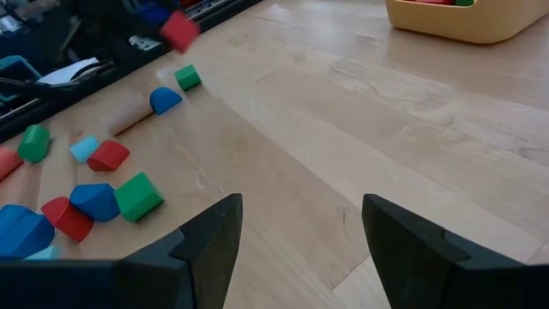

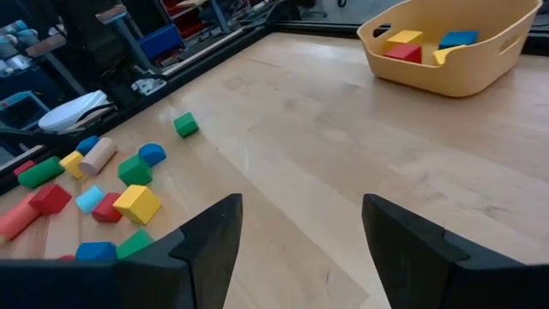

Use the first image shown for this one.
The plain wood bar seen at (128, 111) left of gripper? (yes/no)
Yes
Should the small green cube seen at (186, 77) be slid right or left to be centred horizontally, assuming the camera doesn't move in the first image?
Right
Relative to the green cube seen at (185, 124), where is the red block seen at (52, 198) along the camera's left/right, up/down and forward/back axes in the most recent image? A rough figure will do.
Left: 18 centimetres / down: 10 centimetres / back: 3 centimetres
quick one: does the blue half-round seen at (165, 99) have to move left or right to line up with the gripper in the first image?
Right
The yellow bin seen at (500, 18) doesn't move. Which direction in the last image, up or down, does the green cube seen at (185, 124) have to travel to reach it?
Up
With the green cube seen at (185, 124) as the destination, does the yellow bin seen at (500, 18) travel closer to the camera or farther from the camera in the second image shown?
Farther
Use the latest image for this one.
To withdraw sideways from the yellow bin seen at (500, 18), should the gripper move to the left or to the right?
Left
